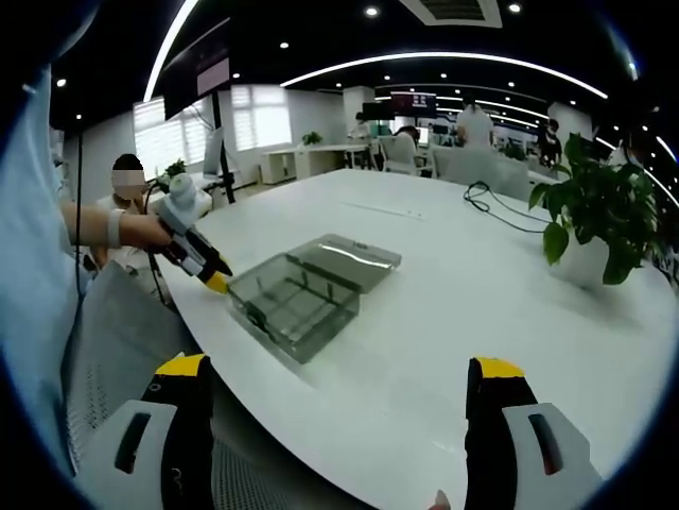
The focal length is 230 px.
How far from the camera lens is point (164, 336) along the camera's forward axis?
231 millimetres

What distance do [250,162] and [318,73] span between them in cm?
266.0

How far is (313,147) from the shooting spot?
3711 millimetres

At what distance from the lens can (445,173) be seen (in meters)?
1.67

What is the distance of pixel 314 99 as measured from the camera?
4961 millimetres

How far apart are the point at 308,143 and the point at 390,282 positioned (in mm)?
4331

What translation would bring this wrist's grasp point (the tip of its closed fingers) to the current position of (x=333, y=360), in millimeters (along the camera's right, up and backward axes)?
(-12, -53, -113)

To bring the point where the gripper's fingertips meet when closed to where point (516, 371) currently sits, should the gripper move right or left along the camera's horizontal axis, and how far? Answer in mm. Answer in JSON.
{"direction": "right", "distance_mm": 80}

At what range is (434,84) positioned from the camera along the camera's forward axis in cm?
389.5

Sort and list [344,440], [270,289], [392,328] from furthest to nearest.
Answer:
[270,289], [392,328], [344,440]

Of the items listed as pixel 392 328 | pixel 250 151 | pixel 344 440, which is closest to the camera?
pixel 344 440

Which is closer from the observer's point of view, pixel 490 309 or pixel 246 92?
pixel 490 309

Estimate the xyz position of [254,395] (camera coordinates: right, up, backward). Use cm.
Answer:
(-9.3, -14.6, -19.7)

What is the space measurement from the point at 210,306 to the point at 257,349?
0.13 metres

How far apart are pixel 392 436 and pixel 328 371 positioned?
10.1 cm

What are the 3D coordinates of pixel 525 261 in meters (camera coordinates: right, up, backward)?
(0.409, -0.005, -0.371)

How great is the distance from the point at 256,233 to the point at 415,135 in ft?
7.14

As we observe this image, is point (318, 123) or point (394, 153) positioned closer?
point (394, 153)

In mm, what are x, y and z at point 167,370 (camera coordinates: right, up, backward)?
(-81, -52, -72)

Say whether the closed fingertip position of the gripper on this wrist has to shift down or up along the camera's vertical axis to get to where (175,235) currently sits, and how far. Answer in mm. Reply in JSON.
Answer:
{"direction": "up", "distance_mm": 98}

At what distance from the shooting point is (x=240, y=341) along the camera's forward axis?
263mm

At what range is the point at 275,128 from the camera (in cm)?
463.7

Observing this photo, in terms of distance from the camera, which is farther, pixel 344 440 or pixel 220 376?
pixel 220 376

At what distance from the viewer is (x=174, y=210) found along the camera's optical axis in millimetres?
247

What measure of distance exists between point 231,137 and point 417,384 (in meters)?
5.33

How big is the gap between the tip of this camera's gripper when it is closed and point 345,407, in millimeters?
104

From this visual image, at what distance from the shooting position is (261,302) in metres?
0.33
